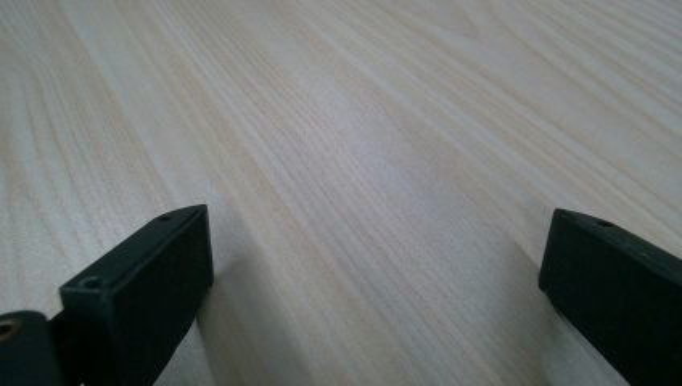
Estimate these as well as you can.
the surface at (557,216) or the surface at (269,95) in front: surface at (557,216)
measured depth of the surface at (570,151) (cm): 11.7
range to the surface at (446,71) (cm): 13.4
